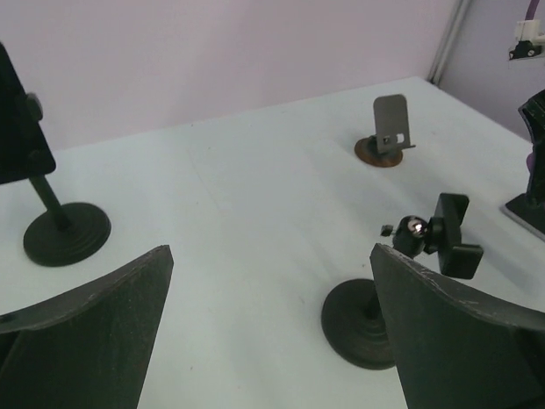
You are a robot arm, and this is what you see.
Query: Estimate the camera's range to pixel column 322, row 164.
A) 11.9 inches B) 5.6 inches C) 25.1 inches D) 2.7 inches
Result: C
Query: Looking at this photo, what's the depth of pixel column 38, row 18?
A) 14.0 inches B) 9.8 inches C) 28.1 inches D) 19.8 inches
Result: D
Query: Guess how far pixel column 472, row 333 is from the lens.
A) 2.8 inches B) 1.4 inches
Result: A
